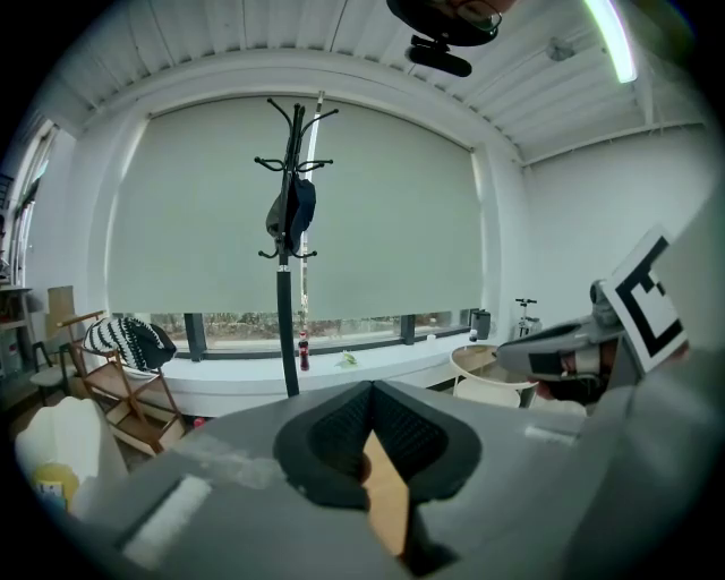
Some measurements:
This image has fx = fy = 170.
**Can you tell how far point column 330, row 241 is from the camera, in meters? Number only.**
1.07

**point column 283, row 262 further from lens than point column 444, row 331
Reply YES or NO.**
NO.

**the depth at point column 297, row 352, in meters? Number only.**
1.09

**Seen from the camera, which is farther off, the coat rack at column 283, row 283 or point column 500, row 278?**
point column 500, row 278

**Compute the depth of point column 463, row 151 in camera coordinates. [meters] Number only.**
1.41

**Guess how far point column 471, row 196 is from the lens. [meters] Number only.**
1.46

